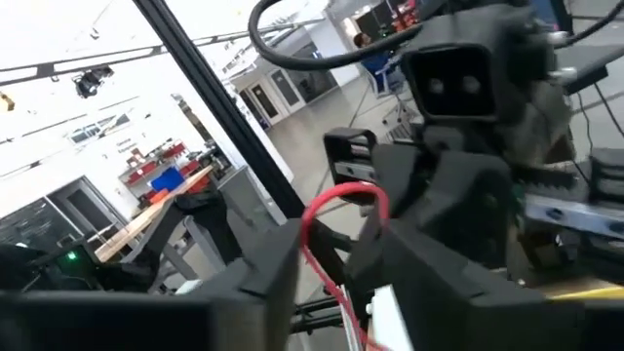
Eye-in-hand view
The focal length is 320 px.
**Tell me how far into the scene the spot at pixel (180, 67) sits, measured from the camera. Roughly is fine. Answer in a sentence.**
The distance between the lens and the spot at pixel (180, 67) is 0.5 m.

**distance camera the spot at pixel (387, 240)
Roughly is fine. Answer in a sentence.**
The depth of the spot at pixel (387, 240) is 0.1 m.

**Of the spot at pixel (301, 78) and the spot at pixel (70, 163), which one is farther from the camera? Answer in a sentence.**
As for the spot at pixel (70, 163) and the spot at pixel (301, 78), the farther away is the spot at pixel (301, 78).

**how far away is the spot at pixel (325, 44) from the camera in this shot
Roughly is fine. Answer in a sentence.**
Relative to the camera, the spot at pixel (325, 44) sits at a depth of 5.4 m.

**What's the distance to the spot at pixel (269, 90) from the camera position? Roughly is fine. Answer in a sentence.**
The range from the camera to the spot at pixel (269, 90) is 5.6 m.

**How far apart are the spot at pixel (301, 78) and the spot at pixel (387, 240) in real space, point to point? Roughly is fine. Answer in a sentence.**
The direct distance between the spot at pixel (301, 78) and the spot at pixel (387, 240) works out to 5.8 m.

